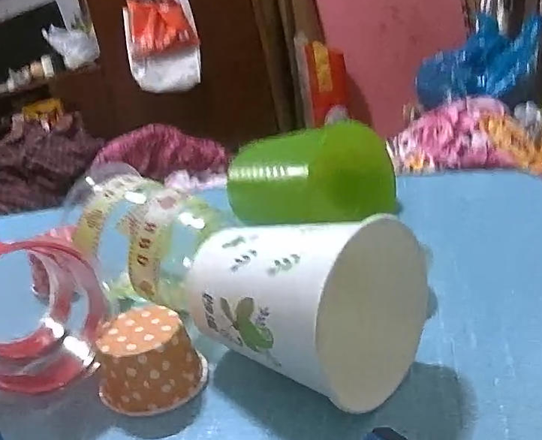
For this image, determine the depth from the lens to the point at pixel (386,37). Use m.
Close to 2.68 m.
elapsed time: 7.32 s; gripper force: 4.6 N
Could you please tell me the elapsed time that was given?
7.32 s
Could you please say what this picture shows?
Several cups and containers, including a white paper cup and a green one lying on their sides, rest on a light blue surface in a cluttered room.
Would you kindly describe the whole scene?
A white paper cup with a green leaf design lies on its side on a blue surface, near an upside-down orange polka-dot baking cup, a green container and some clear plastic items, one with red bands. Behind them are heaped fabrics, plastic bags and a dark brown panel beside a pink one.
